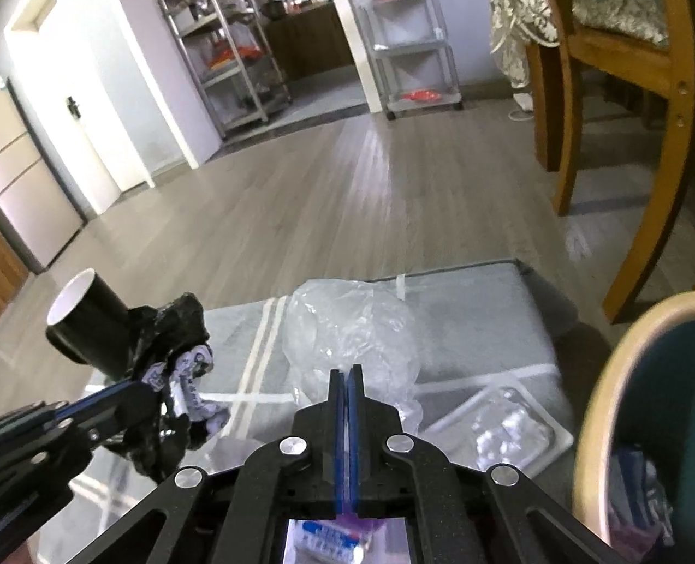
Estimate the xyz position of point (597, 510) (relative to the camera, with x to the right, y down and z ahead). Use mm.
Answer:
(121, 108, 99)

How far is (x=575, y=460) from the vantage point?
14.4 centimetres

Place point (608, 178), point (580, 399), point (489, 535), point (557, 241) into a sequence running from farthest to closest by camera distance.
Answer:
point (608, 178) > point (557, 241) > point (580, 399) > point (489, 535)

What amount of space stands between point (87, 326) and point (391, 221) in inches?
26.07

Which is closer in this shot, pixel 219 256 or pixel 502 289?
pixel 502 289

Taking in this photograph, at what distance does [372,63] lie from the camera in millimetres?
1297

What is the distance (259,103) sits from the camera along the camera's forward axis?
1902mm

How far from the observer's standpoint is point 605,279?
482 millimetres

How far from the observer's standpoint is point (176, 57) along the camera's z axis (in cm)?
157.4

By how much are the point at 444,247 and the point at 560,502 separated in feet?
1.886

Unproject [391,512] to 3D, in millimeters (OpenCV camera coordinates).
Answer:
(10, 55, 66)

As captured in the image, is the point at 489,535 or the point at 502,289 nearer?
the point at 489,535

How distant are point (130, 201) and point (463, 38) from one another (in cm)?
225.6

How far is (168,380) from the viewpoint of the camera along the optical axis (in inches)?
5.19

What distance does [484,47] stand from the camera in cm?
112.5

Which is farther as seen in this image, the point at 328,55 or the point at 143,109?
the point at 328,55

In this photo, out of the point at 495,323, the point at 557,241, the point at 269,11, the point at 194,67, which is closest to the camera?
the point at 495,323

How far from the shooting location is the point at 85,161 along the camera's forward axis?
197.5 centimetres

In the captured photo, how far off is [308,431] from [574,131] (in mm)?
695

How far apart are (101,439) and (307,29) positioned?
353.4cm

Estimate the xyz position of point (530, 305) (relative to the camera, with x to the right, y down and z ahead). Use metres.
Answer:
(0.144, 0.017, 0.237)

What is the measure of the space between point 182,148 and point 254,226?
1.225 metres

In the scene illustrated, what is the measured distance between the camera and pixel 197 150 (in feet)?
5.964
